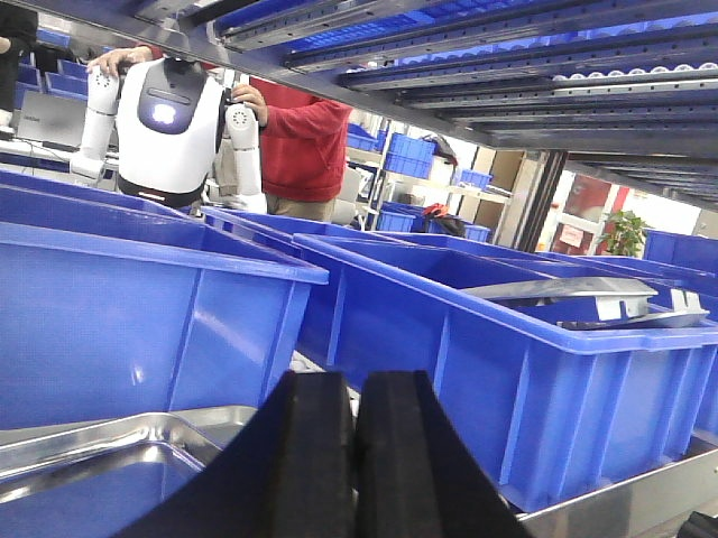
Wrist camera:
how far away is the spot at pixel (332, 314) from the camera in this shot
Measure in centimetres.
It's about 77.2 centimetres away.
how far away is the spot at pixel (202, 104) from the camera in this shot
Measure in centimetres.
It's about 204.0 centimetres away.
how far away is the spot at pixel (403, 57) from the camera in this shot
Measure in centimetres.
It's about 91.4 centimetres away.
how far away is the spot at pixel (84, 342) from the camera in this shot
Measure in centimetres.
It's about 50.2 centimetres away.
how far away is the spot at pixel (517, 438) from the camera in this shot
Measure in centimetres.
It's about 53.6 centimetres away.
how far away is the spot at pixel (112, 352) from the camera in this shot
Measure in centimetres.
It's about 52.1 centimetres away.
